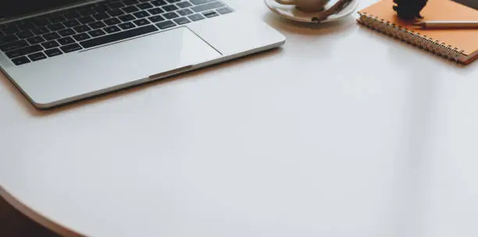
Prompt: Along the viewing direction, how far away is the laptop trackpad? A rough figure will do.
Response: 110 cm

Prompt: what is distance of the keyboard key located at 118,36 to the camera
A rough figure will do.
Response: 114 cm

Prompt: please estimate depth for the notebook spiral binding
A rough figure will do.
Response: 114 cm

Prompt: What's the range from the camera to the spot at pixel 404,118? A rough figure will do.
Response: 103 cm

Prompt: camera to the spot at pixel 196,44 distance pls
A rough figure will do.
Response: 112 cm

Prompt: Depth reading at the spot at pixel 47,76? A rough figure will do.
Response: 106 cm

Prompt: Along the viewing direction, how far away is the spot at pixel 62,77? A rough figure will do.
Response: 106 cm

